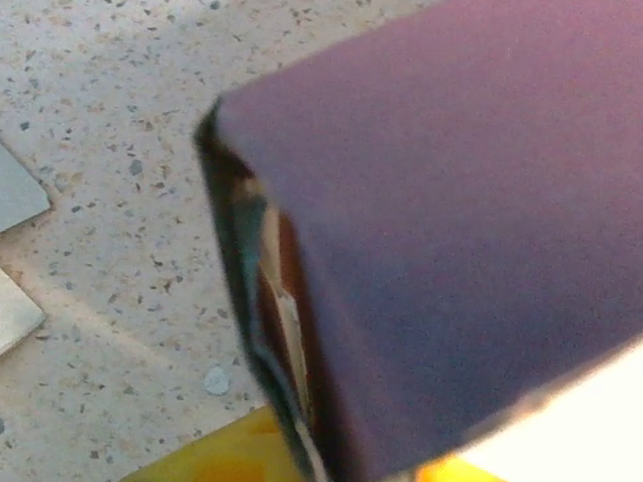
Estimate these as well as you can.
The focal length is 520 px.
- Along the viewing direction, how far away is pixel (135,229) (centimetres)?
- 15.8cm
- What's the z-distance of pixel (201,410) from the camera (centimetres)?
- 14.9cm
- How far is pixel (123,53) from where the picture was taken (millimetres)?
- 170mm
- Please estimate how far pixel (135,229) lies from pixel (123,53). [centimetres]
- 6.1cm
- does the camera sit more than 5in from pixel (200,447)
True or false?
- false
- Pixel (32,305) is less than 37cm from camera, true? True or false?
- true
